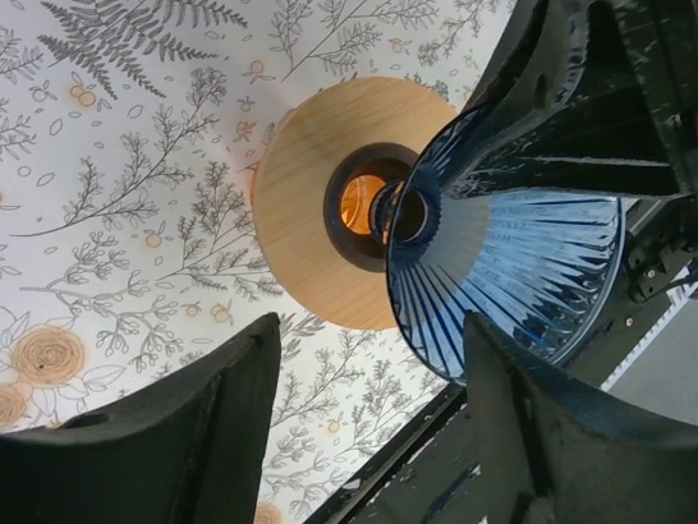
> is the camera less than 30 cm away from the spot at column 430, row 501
no
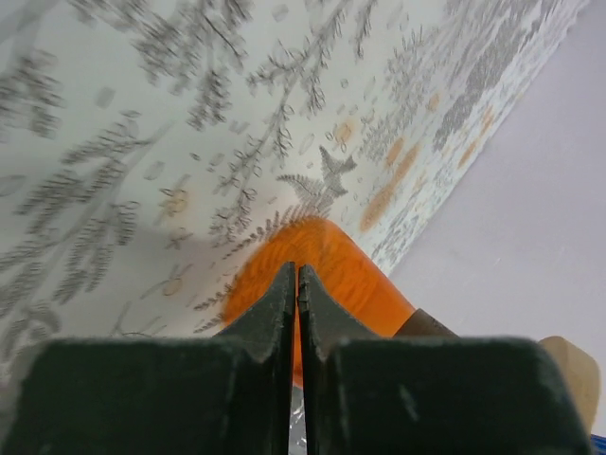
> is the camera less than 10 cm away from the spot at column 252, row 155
no
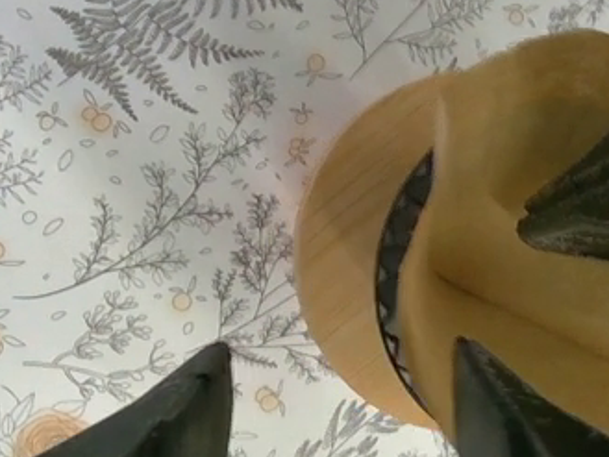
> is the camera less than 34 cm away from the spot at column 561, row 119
yes
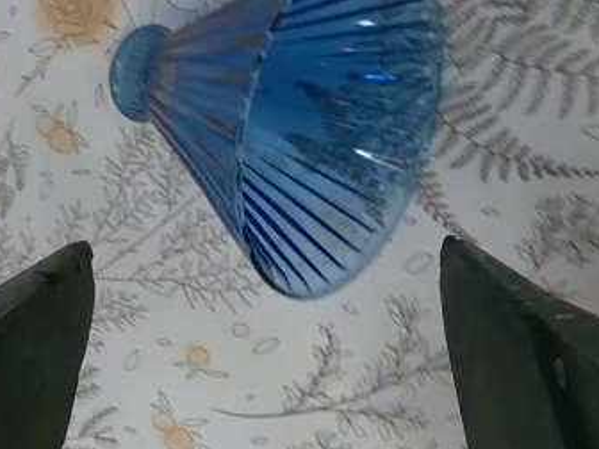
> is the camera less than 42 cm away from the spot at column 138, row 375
yes
